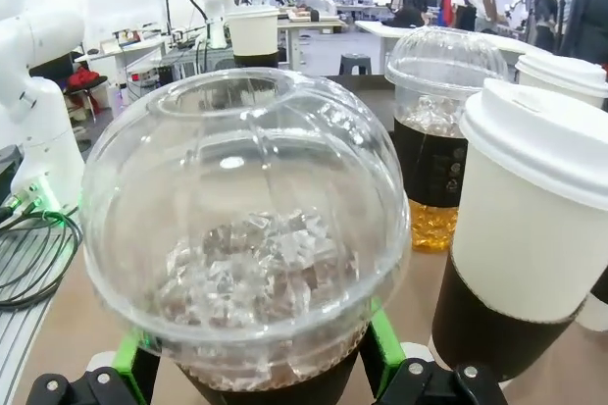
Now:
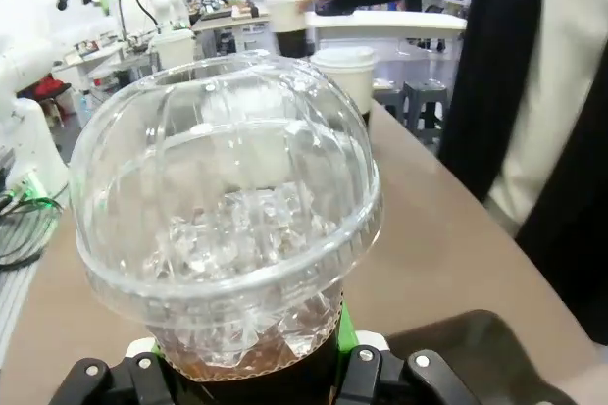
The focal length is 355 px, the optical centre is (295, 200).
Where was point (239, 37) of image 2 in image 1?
[295, 40]
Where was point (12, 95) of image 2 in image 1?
[24, 71]
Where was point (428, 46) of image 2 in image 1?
hidden
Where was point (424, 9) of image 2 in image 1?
[478, 31]
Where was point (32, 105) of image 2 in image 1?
[50, 87]
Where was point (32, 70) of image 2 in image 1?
[53, 40]
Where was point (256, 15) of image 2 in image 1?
[315, 19]
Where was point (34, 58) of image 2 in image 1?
[59, 25]
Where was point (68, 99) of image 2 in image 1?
[102, 92]
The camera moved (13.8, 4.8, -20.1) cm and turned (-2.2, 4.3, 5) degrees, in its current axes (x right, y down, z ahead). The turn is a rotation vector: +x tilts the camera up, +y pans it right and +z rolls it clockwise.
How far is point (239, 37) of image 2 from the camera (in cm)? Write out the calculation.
Match in image 1: (295, 40)
Lens distortion: too large to triangulate
Depth by eye ≈ 225.7 cm
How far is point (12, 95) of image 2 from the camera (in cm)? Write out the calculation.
Match in image 1: (24, 71)
Lens distortion: too large to triangulate
Depth by eye ≈ 60.5 cm
